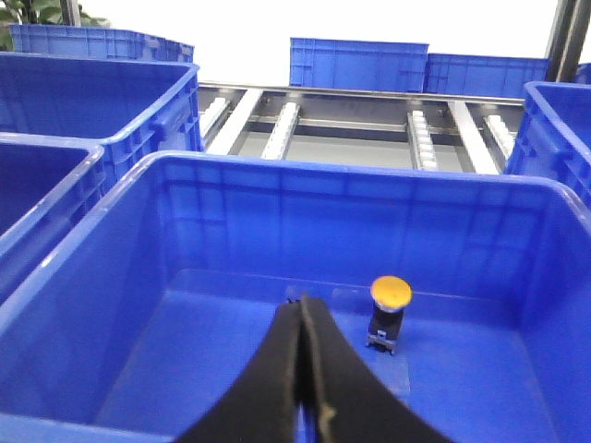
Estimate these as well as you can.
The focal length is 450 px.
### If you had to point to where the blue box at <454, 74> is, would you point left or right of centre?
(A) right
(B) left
(A) right

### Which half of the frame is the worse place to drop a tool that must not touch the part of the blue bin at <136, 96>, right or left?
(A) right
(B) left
(B) left

